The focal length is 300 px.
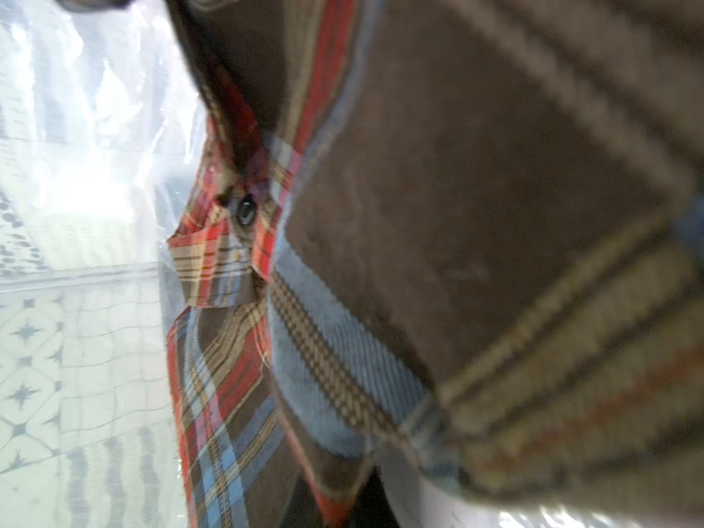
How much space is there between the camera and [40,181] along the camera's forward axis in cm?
41.7

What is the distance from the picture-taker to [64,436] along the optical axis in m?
0.54

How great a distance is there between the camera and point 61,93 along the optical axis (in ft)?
1.08

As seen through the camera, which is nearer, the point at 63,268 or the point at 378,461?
the point at 378,461

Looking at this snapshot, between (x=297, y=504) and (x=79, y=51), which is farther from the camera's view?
(x=79, y=51)

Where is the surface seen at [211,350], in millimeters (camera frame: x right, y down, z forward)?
(-81, 46, 166)

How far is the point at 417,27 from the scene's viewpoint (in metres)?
0.05

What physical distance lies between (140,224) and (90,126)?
24.2cm

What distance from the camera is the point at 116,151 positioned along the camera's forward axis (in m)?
0.42

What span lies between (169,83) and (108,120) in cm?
10.4

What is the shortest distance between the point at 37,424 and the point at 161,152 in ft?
1.81

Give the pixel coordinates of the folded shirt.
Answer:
(484, 229)

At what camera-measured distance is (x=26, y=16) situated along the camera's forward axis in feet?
0.86

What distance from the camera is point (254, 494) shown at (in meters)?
0.12

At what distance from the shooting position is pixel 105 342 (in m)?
0.63

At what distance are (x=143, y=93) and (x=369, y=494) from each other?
0.48m

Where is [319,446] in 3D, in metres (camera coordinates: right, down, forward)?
(-0.008, 0.039, 0.067)

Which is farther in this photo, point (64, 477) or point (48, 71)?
point (64, 477)
